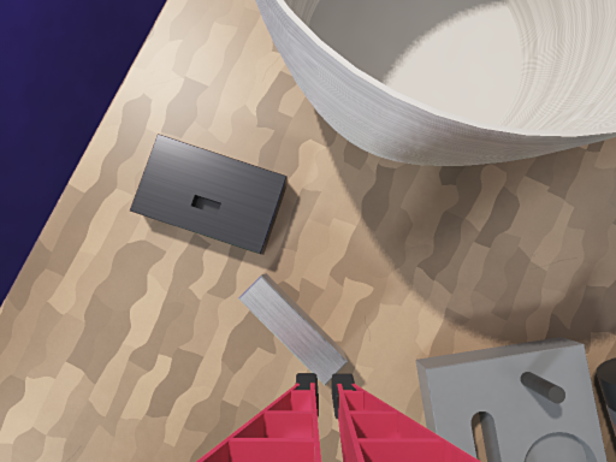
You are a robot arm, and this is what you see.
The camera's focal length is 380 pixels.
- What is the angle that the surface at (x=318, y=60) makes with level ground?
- Approximately 87°
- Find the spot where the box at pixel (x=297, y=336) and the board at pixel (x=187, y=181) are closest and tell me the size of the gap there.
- Approximately 1 centimeter
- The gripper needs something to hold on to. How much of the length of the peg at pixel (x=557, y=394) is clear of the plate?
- Approximately 2 centimeters
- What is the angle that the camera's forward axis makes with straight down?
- Approximately 4°
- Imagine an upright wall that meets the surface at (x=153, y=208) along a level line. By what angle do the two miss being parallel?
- Approximately 90°
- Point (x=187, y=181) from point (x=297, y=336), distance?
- Approximately 10 centimeters
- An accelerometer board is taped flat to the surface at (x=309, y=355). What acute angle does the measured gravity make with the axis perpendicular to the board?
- Approximately 0°
